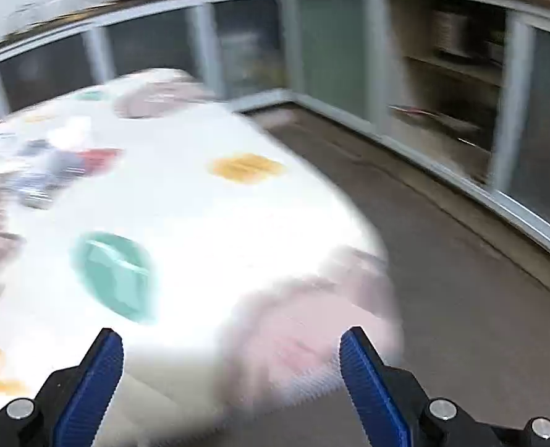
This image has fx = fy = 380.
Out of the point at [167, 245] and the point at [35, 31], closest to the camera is the point at [167, 245].
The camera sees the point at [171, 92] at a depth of 26 in.
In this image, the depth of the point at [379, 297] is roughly 12 in.
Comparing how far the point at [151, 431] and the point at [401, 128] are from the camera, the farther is the point at [401, 128].
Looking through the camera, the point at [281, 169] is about 15 in away.
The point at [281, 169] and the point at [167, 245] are 6 in apart.
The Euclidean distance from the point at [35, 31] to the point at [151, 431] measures 59 in.
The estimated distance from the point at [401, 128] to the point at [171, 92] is 39 in.
